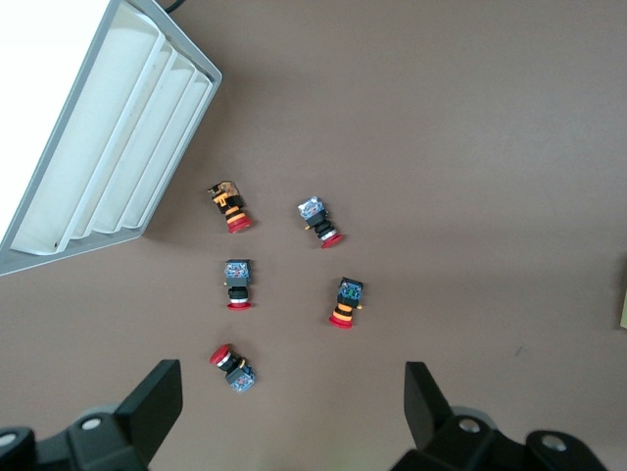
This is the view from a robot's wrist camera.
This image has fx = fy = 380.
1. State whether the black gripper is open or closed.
It is open
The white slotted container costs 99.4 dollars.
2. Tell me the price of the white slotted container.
The white slotted container costs 99.4 dollars.
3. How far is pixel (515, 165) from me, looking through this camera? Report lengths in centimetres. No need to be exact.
59
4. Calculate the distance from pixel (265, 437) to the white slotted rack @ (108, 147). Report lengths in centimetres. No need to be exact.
53
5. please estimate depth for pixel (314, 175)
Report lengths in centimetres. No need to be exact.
59
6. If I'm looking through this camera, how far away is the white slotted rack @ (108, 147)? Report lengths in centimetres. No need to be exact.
39
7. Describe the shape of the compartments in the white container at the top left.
The compartments are long and narrow.
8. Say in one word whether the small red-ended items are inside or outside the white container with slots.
Outside
